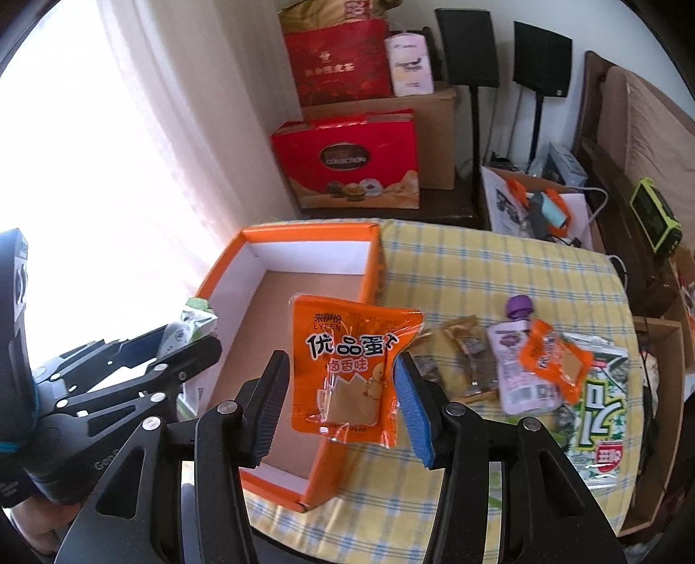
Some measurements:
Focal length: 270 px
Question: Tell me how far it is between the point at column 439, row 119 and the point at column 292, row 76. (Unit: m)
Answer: About 0.359 meters

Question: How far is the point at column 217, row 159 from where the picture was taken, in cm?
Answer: About 38.9 centimeters

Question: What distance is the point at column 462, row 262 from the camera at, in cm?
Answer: About 29.6 centimeters

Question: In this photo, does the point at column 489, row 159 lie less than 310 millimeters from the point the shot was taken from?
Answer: Nope

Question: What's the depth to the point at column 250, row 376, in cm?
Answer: About 26.8 centimeters

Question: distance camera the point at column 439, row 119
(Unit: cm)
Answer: About 49.0 centimeters

